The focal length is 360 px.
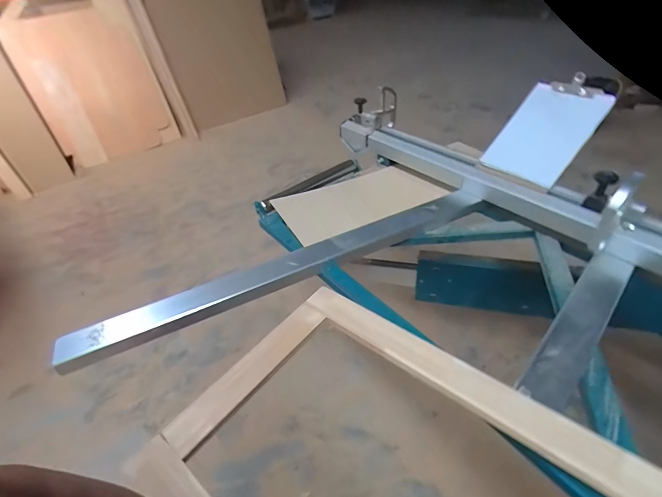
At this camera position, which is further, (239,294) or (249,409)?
(249,409)

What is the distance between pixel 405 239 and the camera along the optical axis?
1.023 m

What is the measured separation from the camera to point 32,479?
350 mm

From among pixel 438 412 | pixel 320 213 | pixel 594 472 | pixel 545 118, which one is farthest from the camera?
pixel 438 412

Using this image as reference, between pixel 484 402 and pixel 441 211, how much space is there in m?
0.583

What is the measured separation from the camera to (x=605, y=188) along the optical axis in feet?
2.803

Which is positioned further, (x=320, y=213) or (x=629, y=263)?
(x=320, y=213)

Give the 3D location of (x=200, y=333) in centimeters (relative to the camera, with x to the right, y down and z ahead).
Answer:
(-60.6, 39.3, 165.8)

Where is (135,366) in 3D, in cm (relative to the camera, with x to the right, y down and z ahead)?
(-89.8, 54.1, 163.7)

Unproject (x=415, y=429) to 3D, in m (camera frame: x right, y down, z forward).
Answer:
(0.338, 0.724, 1.425)

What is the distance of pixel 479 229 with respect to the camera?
3.483 ft

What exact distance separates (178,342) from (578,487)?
1532 millimetres

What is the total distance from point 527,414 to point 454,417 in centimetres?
93.0

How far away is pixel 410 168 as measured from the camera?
133.8cm

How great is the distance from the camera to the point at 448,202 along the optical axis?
108.9 centimetres

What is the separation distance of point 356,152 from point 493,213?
0.574 meters

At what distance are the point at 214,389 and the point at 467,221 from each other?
82.6 cm

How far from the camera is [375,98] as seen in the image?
135.3cm

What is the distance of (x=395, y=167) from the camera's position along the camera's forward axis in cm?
134.2

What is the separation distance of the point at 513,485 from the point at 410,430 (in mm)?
377

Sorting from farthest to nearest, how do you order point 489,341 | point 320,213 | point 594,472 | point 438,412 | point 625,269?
point 489,341 → point 438,412 → point 320,213 → point 625,269 → point 594,472

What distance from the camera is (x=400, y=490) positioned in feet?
4.143

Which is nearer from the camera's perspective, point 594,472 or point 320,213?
point 594,472
